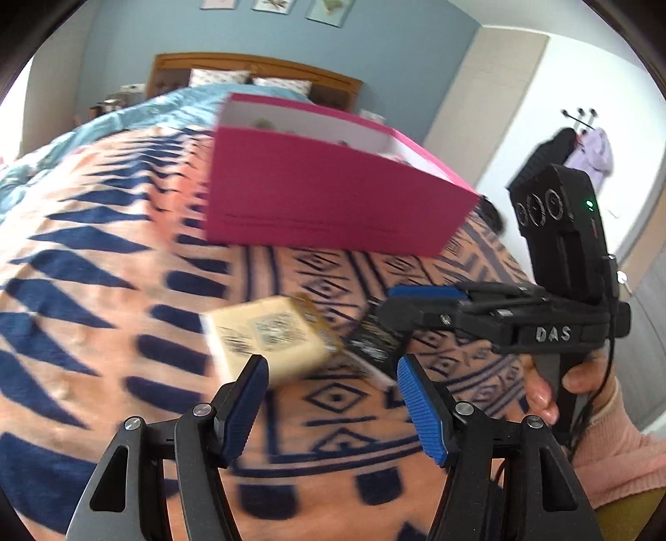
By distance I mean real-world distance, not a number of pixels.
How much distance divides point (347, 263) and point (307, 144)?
0.124m

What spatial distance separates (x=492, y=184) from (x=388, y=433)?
6.558ft

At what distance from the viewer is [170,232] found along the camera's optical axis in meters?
0.197

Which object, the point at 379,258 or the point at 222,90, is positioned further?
the point at 222,90

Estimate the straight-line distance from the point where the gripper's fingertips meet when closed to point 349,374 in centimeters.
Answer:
4.5

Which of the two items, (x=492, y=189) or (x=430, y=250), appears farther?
(x=492, y=189)

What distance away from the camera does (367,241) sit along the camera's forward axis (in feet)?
0.872

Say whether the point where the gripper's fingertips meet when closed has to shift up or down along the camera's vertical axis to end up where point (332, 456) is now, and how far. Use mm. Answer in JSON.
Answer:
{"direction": "down", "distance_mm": 59}

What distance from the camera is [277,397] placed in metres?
0.141

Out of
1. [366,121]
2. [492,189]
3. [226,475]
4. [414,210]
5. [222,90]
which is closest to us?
[226,475]

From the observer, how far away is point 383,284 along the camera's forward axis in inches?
9.89

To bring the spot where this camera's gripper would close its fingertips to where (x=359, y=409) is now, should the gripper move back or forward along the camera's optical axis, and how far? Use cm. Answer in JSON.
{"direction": "forward", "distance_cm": 2.3}

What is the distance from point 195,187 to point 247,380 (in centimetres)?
26.5

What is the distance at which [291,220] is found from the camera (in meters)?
0.216

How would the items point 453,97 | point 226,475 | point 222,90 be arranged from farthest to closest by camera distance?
point 453,97 → point 222,90 → point 226,475

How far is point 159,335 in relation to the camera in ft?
0.447

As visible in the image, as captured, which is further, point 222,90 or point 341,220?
point 222,90

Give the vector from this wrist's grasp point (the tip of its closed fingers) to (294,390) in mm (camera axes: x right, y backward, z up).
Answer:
(-25, -18, -24)

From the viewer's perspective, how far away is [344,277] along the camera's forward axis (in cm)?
23.8

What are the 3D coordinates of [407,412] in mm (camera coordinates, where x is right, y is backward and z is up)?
(51, -161, -83)

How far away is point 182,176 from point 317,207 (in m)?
0.195

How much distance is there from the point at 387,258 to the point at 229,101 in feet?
1.052

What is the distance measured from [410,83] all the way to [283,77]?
3.711 ft

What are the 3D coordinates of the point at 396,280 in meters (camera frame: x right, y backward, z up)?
(0.064, -0.263, 0.014)

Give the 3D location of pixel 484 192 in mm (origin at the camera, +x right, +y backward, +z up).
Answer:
(1131, -1597, 769)

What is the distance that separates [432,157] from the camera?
0.322m

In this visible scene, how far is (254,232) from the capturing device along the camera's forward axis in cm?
21.4
